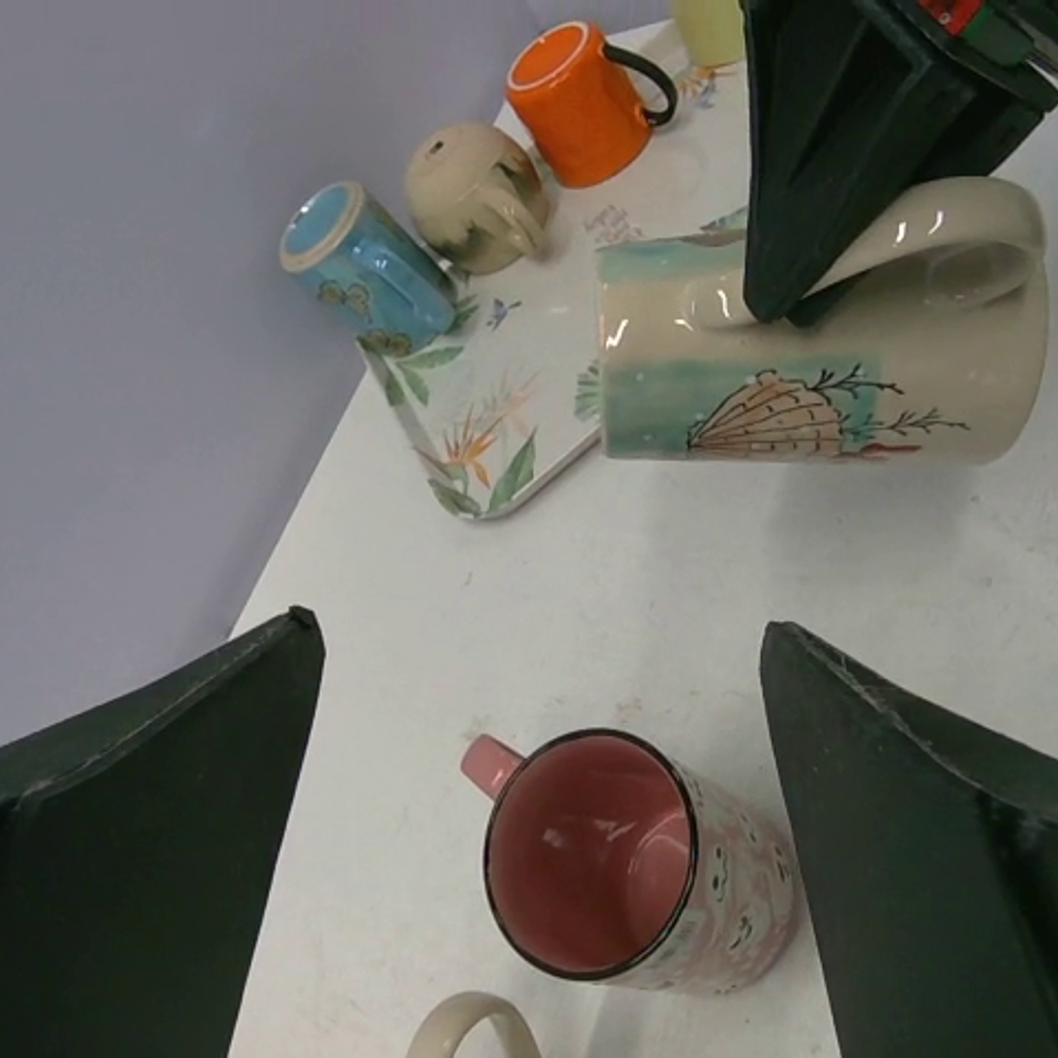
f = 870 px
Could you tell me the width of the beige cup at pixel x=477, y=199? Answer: I'd estimate 9.8 centimetres.
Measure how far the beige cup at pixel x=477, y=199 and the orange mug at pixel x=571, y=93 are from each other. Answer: They're about 10.0 centimetres apart.
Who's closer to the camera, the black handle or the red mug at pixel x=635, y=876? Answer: The red mug is closer.
